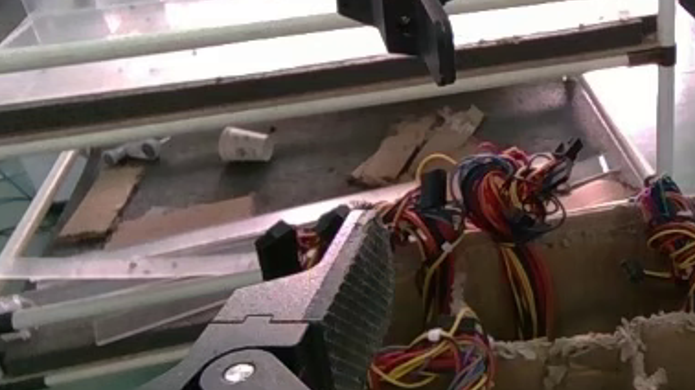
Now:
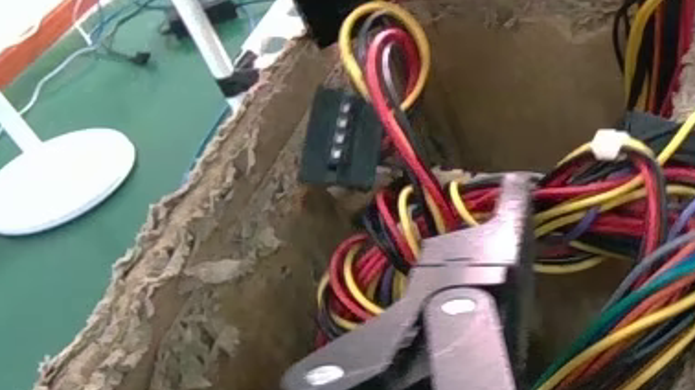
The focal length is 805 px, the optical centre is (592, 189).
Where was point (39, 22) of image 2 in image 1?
out of view
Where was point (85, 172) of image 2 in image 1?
out of view
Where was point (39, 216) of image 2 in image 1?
out of view
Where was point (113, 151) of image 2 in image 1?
out of view
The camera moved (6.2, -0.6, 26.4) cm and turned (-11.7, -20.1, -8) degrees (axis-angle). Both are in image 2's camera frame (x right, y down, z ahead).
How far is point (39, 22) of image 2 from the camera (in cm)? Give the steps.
In image 1: out of view, so can't triangulate
Depth by eye ≈ 246.0 cm
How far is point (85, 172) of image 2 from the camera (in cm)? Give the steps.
In image 1: out of view, so can't triangulate
Depth by eye ≈ 192.9 cm
